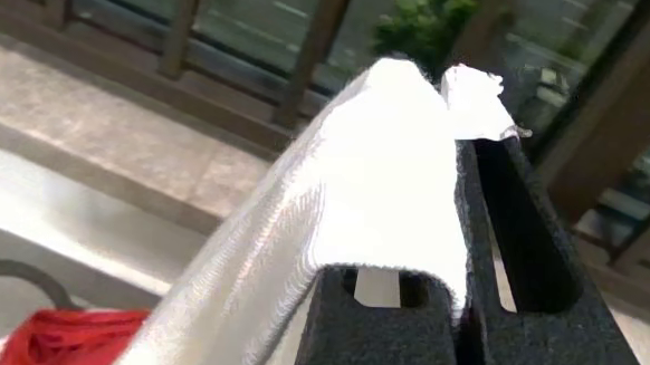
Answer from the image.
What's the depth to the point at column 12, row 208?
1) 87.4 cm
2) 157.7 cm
1

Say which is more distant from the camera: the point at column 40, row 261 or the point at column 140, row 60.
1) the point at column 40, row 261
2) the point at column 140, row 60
1

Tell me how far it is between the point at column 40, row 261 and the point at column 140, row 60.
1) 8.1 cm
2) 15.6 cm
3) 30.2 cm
3

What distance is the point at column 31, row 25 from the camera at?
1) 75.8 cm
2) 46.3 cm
1

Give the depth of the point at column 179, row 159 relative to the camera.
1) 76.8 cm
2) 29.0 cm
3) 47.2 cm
1

